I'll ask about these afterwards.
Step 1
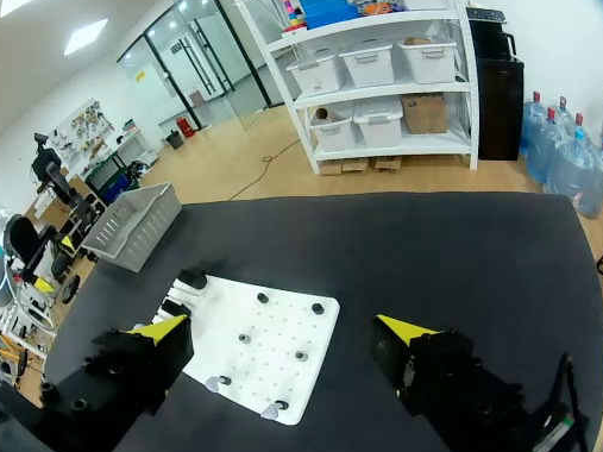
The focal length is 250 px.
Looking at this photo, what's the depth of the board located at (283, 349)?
0.27 meters

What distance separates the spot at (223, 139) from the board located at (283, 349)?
3.44 meters

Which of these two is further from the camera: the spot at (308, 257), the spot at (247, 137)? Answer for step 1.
the spot at (247, 137)

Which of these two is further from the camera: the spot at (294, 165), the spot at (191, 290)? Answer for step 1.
the spot at (294, 165)

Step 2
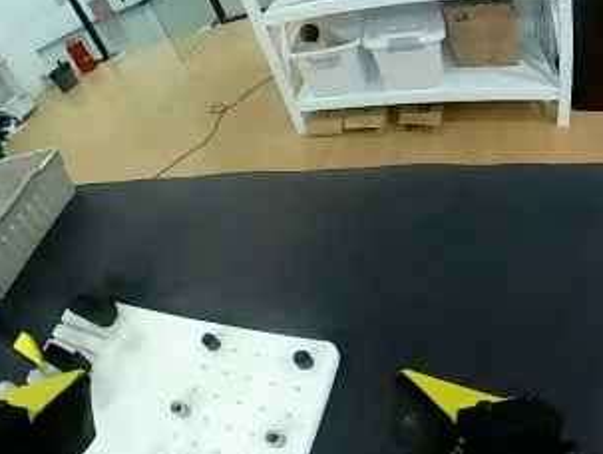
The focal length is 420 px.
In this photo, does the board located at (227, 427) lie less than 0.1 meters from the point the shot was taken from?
nope

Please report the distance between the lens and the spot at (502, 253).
0.30 meters

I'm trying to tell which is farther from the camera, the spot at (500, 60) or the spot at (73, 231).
the spot at (500, 60)

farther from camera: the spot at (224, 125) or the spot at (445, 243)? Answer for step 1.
the spot at (224, 125)

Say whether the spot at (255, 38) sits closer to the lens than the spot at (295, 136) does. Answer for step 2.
nope

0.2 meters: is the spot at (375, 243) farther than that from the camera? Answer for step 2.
yep

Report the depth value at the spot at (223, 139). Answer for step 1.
3.24 meters

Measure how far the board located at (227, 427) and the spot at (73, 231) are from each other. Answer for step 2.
0.38 meters

